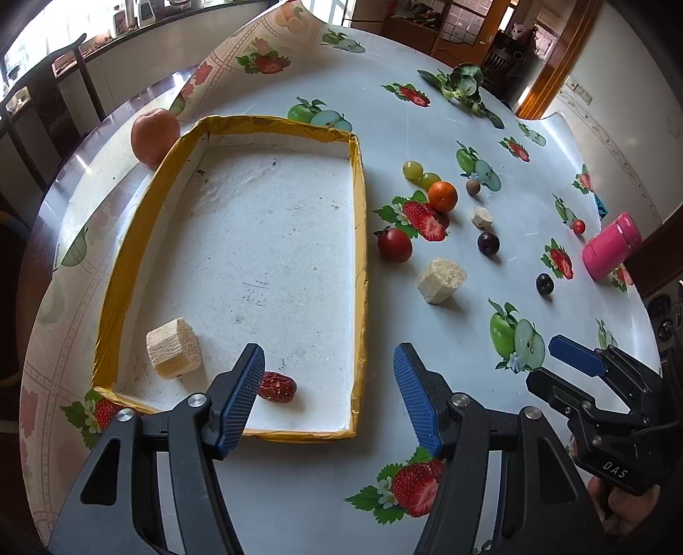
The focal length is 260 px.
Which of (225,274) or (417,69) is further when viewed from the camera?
(417,69)

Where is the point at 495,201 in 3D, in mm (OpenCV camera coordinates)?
(247, -116, 319)

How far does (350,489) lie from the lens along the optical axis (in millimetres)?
151

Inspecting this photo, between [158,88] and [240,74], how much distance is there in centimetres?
31.8

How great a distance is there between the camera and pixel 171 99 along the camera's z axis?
0.381 meters

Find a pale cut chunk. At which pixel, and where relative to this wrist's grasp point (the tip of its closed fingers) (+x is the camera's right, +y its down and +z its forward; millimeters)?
(174, 347), offset (-101, 9, 18)

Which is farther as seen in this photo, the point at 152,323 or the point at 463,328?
the point at 463,328

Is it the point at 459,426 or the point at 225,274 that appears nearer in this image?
the point at 459,426

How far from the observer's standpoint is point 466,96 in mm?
385

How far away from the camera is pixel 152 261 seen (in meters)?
0.202

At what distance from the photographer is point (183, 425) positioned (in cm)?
6.2

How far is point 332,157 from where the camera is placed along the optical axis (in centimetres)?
29.1

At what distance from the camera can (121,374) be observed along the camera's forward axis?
0.152 meters

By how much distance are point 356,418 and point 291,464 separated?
66mm

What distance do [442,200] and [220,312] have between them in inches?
9.94

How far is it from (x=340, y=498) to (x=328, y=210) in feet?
0.843

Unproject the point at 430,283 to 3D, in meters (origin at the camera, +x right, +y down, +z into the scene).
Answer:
(0.089, 0.002, 0.219)

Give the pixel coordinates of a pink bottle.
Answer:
(610, 245)

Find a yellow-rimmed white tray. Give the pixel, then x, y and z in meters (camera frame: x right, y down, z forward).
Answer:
(361, 239), at (0.026, -0.032, 0.202)

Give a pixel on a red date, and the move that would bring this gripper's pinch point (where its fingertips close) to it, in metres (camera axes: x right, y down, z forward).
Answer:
(278, 386), offset (-0.032, 0.035, 0.032)

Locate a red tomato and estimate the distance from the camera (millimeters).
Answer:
(395, 244), 225 millimeters

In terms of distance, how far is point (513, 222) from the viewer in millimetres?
307

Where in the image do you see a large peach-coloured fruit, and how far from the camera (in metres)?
[155, 134], 0.226 metres
